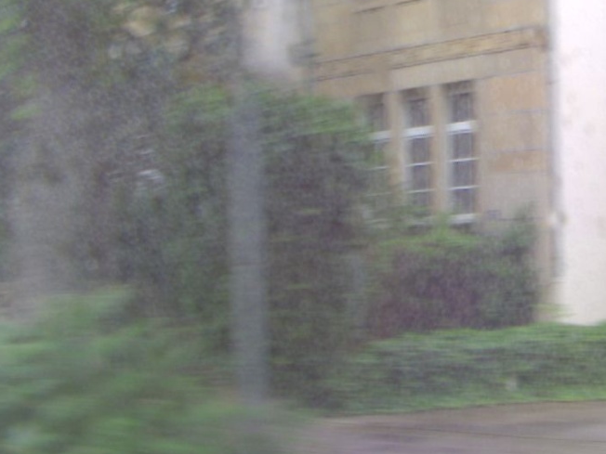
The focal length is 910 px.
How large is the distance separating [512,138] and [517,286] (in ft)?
7.50

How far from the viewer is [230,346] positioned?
931cm

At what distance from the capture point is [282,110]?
8.64m

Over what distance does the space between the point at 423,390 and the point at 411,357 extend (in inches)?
14.0

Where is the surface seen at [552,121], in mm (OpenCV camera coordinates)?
(3958, -1648, 14238)

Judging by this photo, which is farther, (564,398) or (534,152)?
(534,152)

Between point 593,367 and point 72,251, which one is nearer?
point 72,251

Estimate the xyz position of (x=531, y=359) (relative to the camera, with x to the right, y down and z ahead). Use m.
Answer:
(2.59, 1.45, 10.10)

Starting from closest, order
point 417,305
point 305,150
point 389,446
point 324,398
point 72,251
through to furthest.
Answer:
point 72,251, point 389,446, point 305,150, point 324,398, point 417,305

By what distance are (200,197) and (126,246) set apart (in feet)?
20.2

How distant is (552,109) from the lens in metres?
14.2

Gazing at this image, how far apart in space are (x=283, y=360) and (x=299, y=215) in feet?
4.48

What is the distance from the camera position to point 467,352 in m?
9.88

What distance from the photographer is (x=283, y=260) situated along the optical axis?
8.70m

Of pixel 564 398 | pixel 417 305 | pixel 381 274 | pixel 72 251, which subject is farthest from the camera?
pixel 417 305

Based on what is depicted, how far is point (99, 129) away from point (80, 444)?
6.48 feet

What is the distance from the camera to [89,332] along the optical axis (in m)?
5.40

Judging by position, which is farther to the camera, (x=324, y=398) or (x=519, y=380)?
(x=519, y=380)

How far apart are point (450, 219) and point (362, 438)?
6711 mm

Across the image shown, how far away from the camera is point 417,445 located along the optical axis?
745 cm

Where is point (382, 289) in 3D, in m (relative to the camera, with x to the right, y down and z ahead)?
(1.17, 0.86, 13.38)

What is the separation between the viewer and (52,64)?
232 inches

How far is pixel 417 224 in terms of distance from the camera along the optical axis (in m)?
15.5
